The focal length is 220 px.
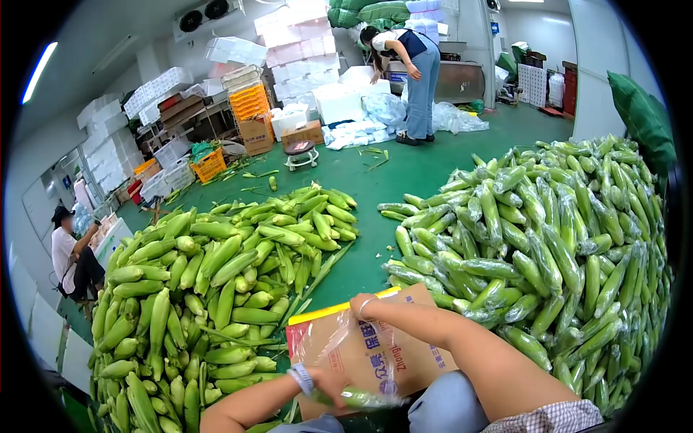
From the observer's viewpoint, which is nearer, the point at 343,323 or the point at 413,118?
the point at 343,323

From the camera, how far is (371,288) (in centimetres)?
85.7

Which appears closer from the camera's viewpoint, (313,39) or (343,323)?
(343,323)

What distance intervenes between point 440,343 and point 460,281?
459 mm

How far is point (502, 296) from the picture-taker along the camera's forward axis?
0.47m

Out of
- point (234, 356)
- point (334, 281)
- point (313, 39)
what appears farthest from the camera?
point (313, 39)

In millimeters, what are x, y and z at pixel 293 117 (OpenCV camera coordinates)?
(-587, -1165, 2381)

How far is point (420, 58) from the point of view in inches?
50.48

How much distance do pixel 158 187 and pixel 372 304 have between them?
295.1cm

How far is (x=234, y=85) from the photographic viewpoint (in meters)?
2.00

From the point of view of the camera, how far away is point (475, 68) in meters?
2.30

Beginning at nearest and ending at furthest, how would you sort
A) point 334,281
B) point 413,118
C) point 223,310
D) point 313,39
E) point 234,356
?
point 234,356 < point 223,310 < point 334,281 < point 413,118 < point 313,39

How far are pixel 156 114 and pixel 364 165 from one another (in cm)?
339.9

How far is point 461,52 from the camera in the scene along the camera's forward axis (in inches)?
89.07

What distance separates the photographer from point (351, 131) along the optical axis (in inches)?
84.09

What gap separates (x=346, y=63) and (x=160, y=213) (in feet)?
13.77

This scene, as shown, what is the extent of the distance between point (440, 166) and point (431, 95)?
25.54 inches

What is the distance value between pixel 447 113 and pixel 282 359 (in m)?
2.60

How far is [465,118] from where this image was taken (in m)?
2.14

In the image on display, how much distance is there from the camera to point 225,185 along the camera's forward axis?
196.4 cm

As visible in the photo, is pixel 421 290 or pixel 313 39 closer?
pixel 421 290

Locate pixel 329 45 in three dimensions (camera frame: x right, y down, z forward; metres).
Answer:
(-0.251, -2.912, 2.957)

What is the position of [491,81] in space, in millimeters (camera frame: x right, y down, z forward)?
(2320, -2135, 2434)
